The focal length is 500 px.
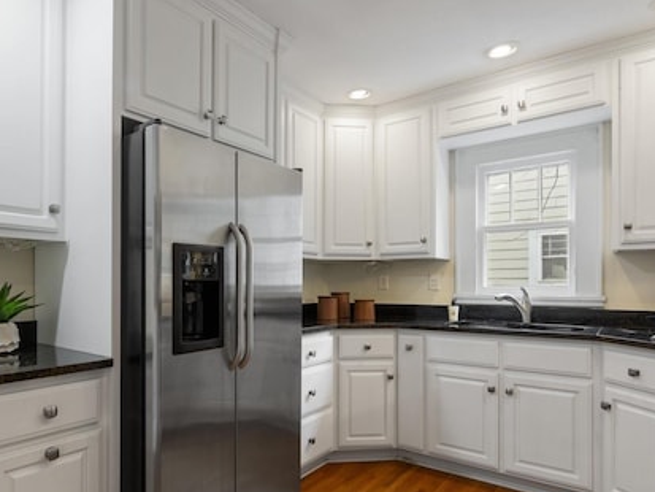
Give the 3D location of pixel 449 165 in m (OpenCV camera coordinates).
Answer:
(0.85, -0.56, 3.72)

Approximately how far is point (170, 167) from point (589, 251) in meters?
2.63

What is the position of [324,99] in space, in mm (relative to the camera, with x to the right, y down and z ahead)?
(-42, -1021, 3572)

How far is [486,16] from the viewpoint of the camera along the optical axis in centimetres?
265

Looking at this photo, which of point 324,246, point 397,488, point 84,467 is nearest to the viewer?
point 84,467

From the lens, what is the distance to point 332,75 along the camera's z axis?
10.5 feet

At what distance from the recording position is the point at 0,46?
1.71m

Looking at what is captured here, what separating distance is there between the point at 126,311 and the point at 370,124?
250cm

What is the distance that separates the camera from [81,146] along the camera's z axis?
72.1 inches

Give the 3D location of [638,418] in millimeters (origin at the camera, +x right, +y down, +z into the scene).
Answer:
(1385, 785, 2385)

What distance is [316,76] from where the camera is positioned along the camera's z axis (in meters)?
3.23

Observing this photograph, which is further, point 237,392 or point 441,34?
point 441,34

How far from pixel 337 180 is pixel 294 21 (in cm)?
125

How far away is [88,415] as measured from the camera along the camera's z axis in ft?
5.21

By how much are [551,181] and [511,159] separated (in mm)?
291

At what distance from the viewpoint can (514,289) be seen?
3.48 metres

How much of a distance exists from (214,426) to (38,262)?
3.45 feet

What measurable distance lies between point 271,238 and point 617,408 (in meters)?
1.83

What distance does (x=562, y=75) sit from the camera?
3063mm

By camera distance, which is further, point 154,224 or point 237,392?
point 237,392

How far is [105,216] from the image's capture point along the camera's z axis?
67.8 inches

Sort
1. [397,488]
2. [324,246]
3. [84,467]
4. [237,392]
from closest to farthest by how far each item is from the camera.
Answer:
1. [84,467]
2. [237,392]
3. [397,488]
4. [324,246]

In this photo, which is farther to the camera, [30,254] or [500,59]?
[500,59]
